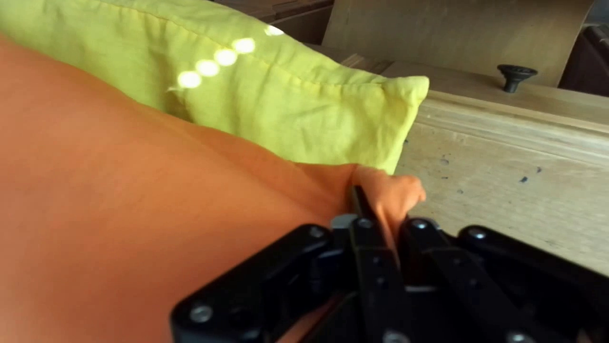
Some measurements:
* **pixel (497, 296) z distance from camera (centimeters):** 8
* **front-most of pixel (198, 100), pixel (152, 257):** pixel (152, 257)
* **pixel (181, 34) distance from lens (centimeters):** 27
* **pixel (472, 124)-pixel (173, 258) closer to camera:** pixel (173, 258)
